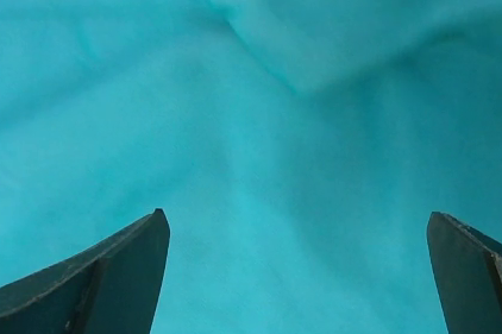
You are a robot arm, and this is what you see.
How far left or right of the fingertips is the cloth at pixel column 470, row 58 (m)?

Probably 0.064 m right.

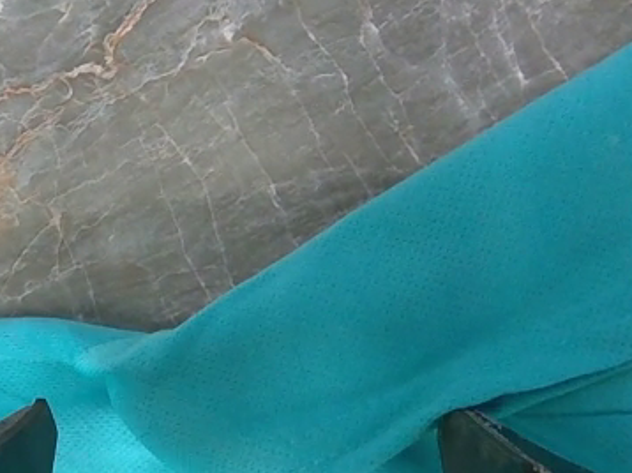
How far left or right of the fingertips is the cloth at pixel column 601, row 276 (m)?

Probably 0.076 m right.

